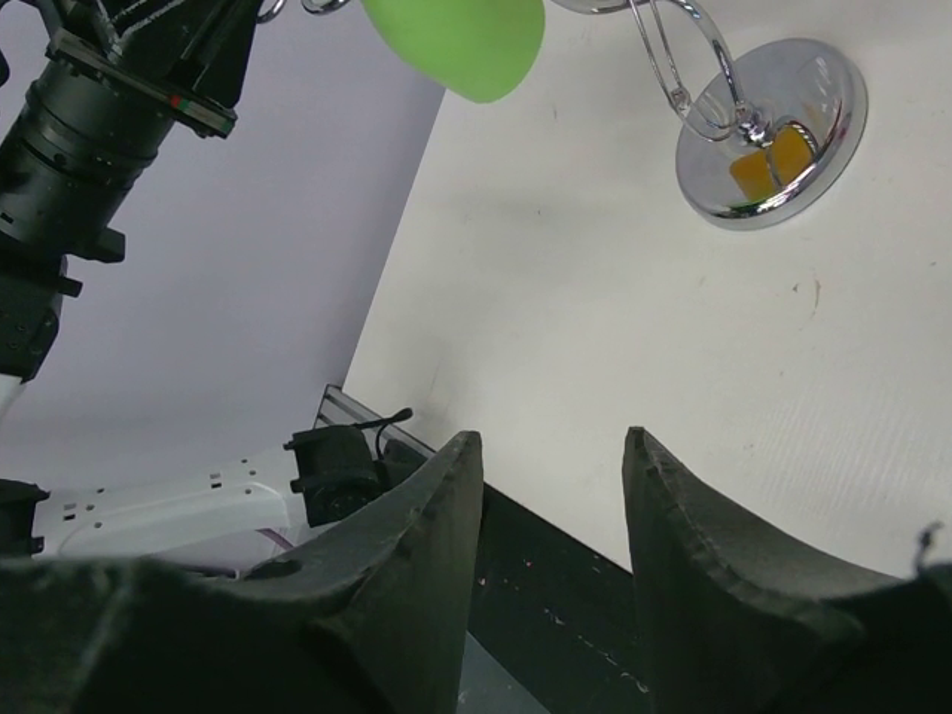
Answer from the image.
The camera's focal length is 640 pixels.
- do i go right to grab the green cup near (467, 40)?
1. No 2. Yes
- 1.
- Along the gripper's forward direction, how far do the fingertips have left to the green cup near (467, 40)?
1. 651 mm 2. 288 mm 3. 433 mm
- 2.
